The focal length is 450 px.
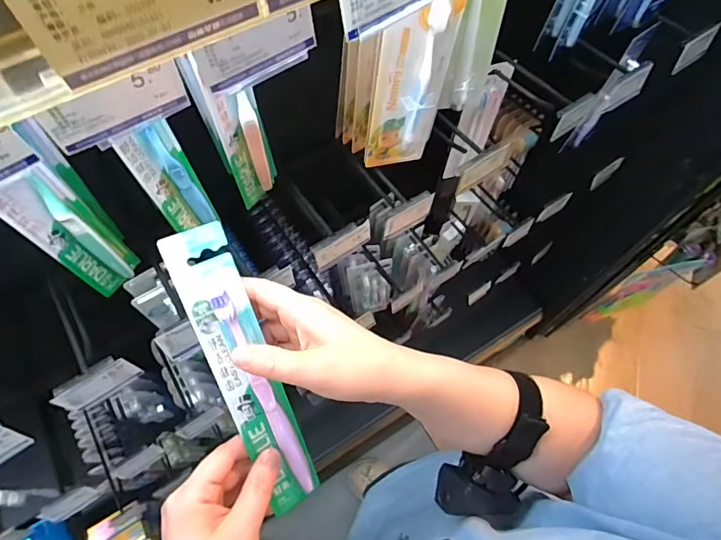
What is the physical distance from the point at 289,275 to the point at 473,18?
0.996 feet

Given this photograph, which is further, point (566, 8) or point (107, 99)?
point (566, 8)

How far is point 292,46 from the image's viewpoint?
238 mm

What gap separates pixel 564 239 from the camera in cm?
118.5

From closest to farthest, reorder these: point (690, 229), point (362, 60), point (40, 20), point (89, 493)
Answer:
point (40, 20)
point (362, 60)
point (89, 493)
point (690, 229)

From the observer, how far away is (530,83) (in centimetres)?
59.5

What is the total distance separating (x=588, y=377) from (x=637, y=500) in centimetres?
156.7

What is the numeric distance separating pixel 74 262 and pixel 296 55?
0.250 metres

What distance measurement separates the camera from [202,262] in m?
0.299

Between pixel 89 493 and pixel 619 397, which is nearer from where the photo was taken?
pixel 619 397

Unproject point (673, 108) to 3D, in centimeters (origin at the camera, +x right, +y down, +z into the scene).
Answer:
(55.7, -28.9, 79.7)

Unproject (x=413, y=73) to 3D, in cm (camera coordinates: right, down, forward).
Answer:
(4.6, -16.9, 38.5)

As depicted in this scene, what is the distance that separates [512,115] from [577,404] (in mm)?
742

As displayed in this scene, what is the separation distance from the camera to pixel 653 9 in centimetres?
57.3

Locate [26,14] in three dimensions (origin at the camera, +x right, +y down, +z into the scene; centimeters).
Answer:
(-8.6, -6.6, 11.6)

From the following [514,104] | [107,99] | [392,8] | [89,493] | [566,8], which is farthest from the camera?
[514,104]

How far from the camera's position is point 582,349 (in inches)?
65.37

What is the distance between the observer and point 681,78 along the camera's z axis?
30.36 inches

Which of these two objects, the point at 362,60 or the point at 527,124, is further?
the point at 527,124

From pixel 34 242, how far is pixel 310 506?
51.64 inches

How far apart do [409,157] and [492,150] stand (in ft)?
0.313

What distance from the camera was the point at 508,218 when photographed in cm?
120.3

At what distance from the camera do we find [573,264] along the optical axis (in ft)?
4.023
